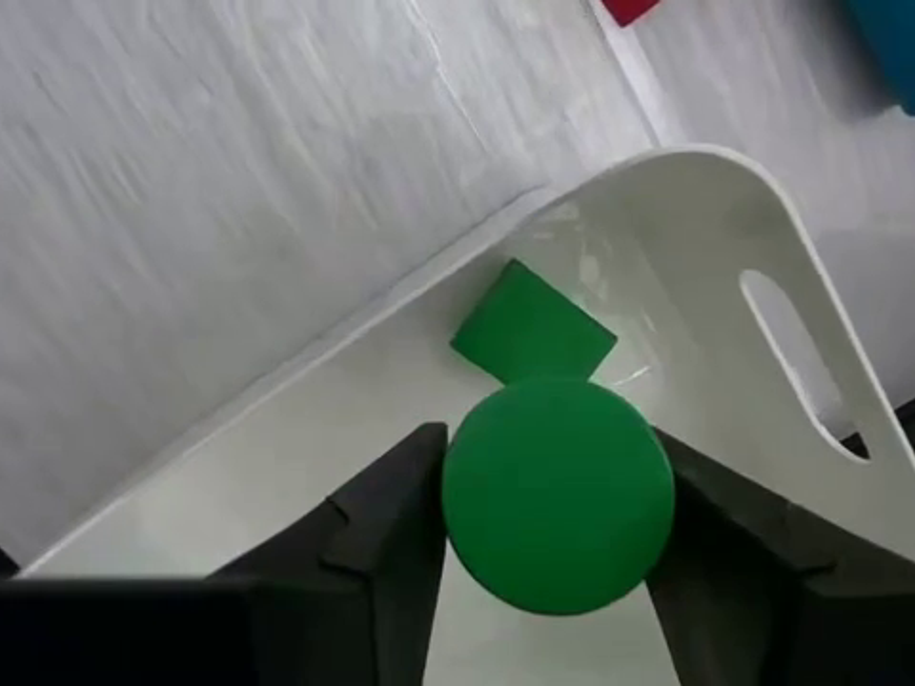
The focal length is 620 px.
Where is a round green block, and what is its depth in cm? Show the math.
Position in the image: (557, 429)
Edges: (558, 380), (558, 614)
Apparent span = 614 − 380 = 234 px
Real span ≈ 2.9 cm
Depth = focal length × real span / apparent span = 620 × 2.9 / 234 = 7.7 cm
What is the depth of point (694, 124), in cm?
18.7
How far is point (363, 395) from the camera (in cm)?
19.4
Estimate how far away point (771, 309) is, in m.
0.207
